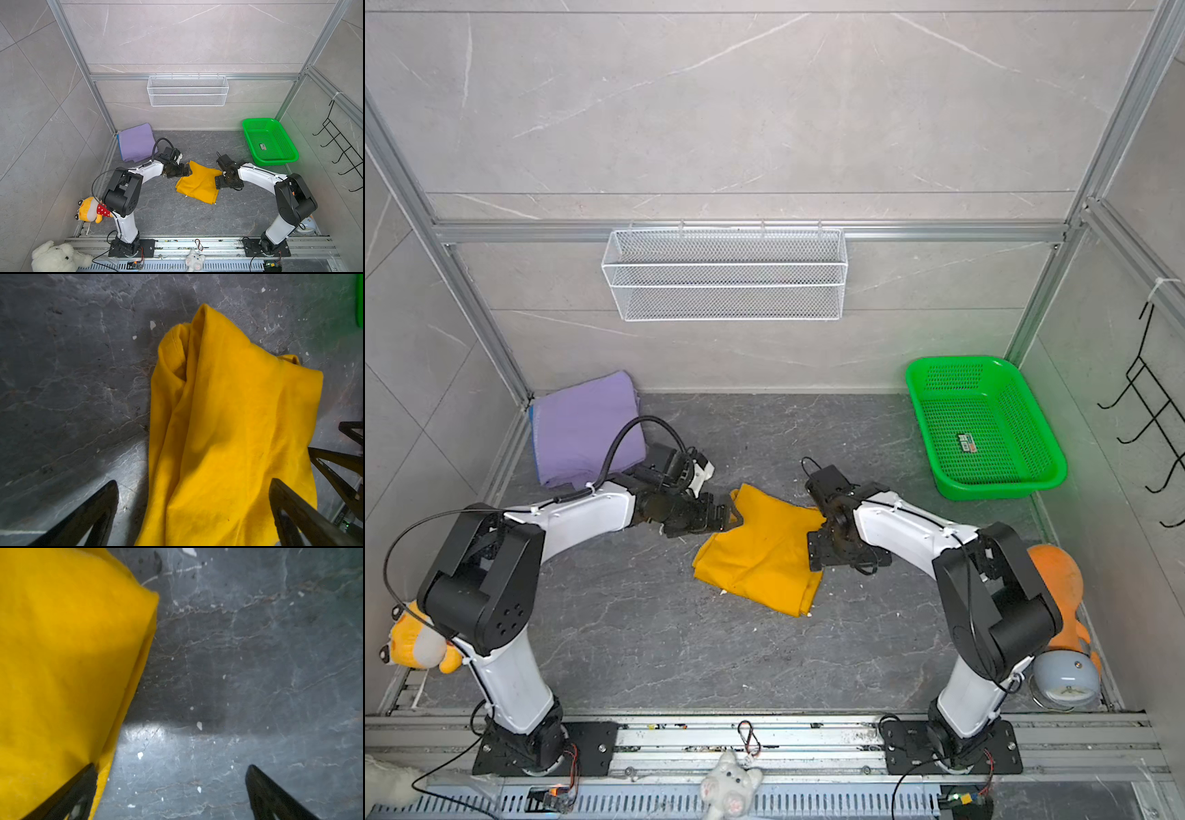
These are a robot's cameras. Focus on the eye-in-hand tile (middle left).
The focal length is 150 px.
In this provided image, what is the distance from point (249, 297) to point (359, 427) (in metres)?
0.246

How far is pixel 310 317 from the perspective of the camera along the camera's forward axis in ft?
0.674

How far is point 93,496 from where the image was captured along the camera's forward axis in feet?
0.274

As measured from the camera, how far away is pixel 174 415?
0.114 meters

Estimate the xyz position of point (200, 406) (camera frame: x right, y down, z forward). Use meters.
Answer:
(0.014, -0.002, 0.105)

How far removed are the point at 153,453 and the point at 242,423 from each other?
3.00 inches

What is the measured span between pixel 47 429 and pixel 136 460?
2.17 inches

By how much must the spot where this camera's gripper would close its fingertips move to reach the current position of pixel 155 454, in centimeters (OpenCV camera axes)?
(-2.7, -1.5, 2.2)

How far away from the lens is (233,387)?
0.117m

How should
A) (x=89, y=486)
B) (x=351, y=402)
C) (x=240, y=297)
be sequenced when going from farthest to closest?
(x=351, y=402) → (x=240, y=297) → (x=89, y=486)

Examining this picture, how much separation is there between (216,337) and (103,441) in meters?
0.102

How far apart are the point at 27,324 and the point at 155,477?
0.366 ft

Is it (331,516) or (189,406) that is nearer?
(189,406)

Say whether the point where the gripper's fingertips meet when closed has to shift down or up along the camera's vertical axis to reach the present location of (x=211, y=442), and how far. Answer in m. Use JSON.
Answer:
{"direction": "up", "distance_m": 0.025}

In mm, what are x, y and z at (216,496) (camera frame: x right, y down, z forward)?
(29, 67, 127)

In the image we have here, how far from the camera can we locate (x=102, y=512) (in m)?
0.087

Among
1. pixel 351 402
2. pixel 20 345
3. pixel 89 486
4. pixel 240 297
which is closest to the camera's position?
pixel 20 345

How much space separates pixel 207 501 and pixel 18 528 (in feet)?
0.376

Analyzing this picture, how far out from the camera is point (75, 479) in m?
0.105

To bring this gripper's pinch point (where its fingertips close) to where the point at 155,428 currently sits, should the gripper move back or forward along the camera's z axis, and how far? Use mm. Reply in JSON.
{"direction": "forward", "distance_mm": 21}

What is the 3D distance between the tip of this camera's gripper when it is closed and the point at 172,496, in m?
0.024

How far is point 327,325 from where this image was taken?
0.753ft

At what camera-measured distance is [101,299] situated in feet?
0.321

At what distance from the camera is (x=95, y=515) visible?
0.081 meters

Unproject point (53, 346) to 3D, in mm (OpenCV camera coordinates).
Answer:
(-71, -34, 92)

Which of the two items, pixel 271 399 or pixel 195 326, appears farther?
pixel 271 399

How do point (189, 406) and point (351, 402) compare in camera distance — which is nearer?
point (189, 406)
